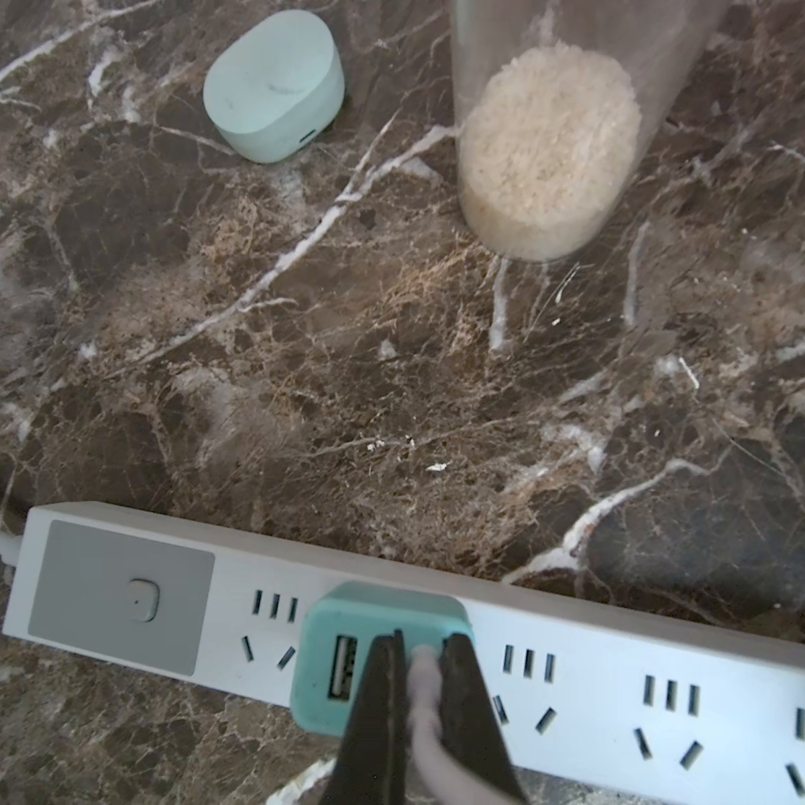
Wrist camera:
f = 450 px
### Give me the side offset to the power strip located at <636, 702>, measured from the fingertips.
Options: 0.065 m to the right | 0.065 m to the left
0.065 m to the right

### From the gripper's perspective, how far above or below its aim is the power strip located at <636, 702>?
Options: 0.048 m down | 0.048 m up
0.048 m down

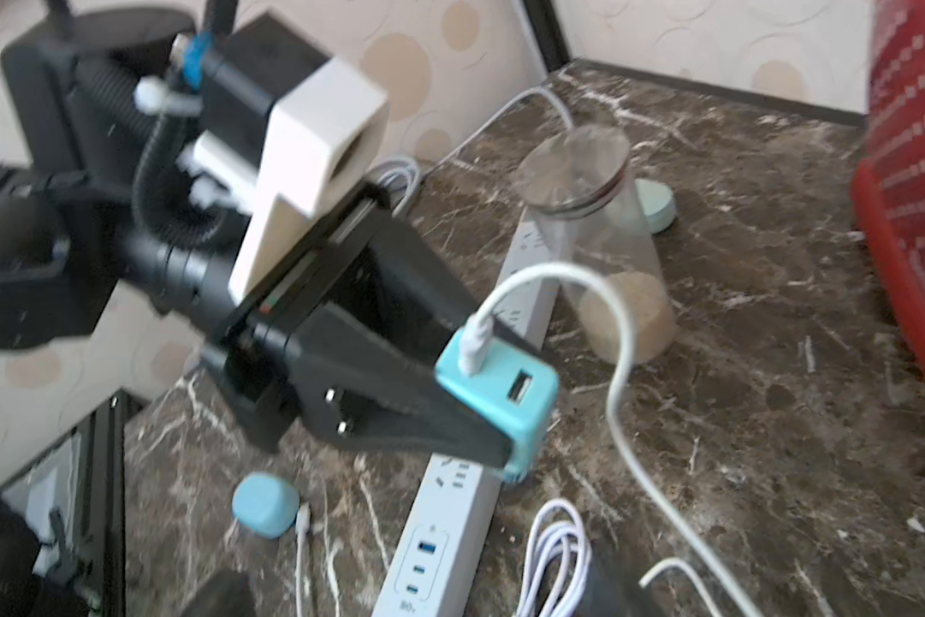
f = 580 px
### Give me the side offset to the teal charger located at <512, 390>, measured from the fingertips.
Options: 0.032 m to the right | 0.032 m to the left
0.032 m to the right

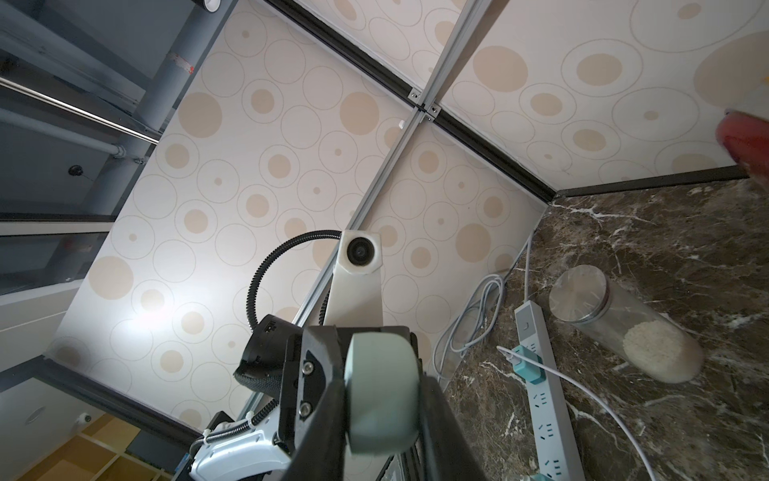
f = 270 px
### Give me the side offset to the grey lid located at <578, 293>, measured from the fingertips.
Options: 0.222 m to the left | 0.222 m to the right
0.222 m to the right

